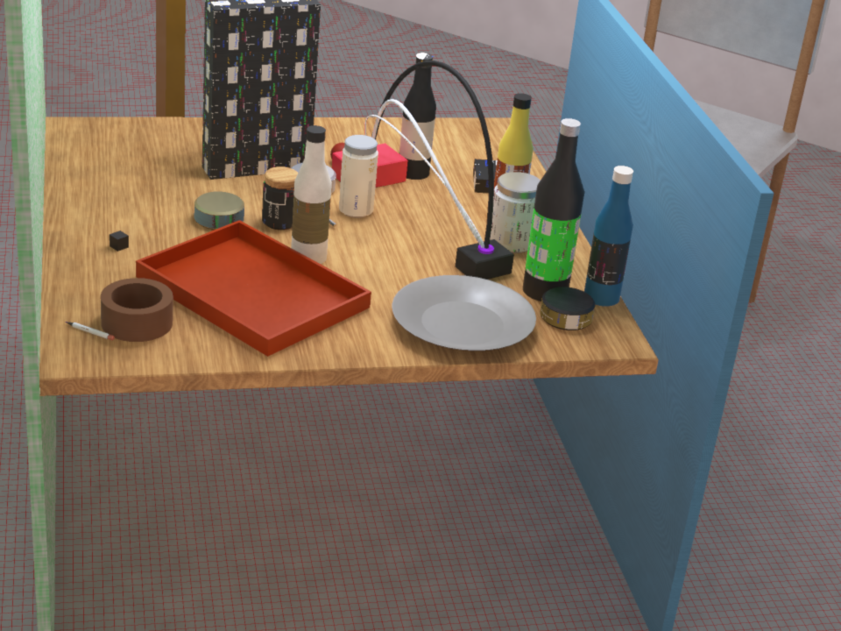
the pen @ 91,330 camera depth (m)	2.27
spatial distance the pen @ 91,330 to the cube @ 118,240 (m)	0.26
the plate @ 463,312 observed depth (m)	2.41
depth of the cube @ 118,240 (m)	2.48
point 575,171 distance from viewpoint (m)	2.38
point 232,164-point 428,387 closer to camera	point 232,164
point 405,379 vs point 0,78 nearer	point 405,379
